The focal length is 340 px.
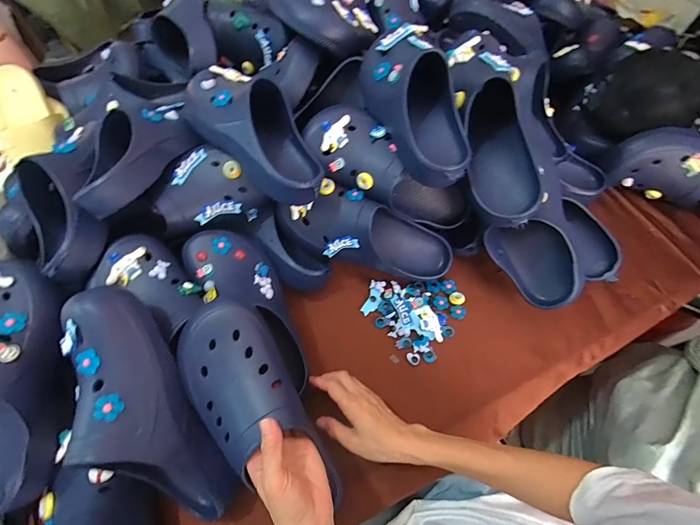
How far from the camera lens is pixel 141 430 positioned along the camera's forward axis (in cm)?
36.1

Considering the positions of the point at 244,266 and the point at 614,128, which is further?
the point at 614,128

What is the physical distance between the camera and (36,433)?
0.390 m

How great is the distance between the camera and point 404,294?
23.22 inches

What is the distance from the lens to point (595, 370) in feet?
2.784

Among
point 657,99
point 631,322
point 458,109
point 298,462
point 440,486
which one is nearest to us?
point 298,462

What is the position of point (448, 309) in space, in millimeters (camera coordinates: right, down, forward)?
(165, 79, 579)

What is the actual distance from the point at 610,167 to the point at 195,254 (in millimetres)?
799

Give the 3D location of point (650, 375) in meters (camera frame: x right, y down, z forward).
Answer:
(0.641, 0.242, 0.735)

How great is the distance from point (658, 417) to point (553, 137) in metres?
0.576

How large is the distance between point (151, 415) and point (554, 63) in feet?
3.368

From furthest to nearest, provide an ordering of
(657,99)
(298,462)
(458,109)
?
(657,99)
(458,109)
(298,462)

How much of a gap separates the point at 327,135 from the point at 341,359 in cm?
34.5

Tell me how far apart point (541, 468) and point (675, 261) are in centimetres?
49.3

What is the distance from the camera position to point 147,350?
375 mm

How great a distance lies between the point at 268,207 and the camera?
566mm

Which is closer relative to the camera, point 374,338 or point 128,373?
point 128,373

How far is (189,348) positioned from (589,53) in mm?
986

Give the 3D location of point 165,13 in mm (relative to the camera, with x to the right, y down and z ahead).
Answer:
(-319, -430, 594)

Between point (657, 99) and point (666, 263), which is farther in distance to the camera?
point (657, 99)

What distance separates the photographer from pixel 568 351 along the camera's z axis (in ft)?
1.813

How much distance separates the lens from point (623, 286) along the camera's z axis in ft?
1.949

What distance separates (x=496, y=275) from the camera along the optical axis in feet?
2.006
